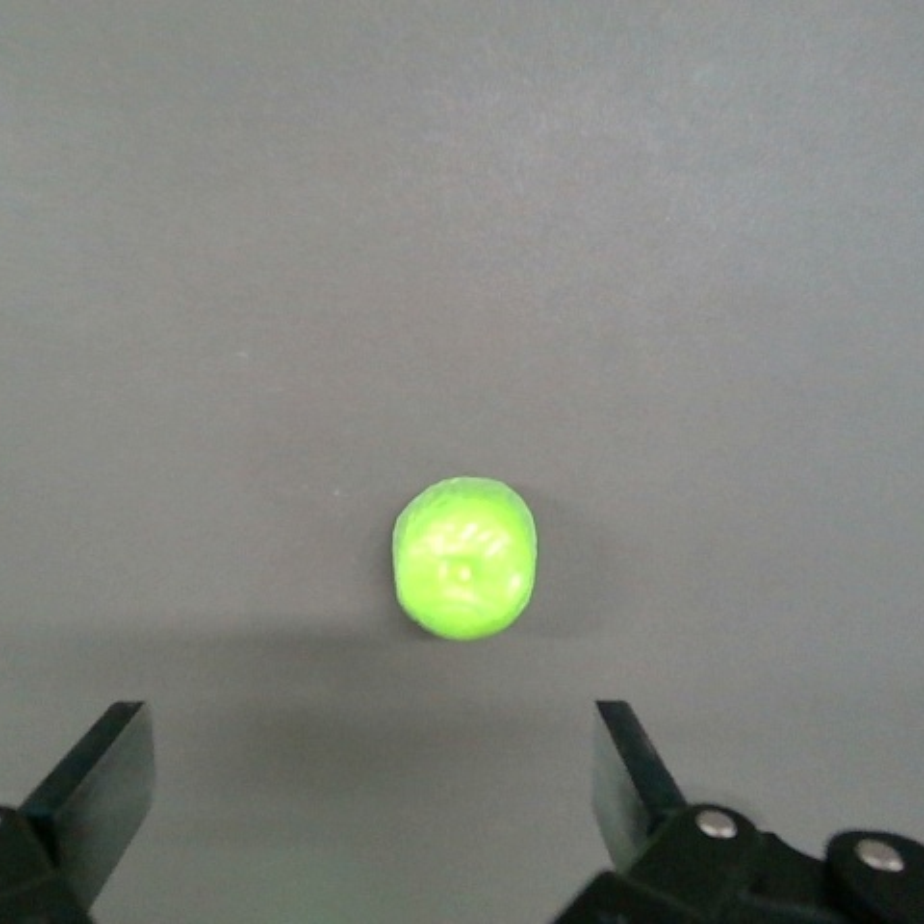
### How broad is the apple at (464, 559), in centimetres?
6.3

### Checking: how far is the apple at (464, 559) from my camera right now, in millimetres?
316

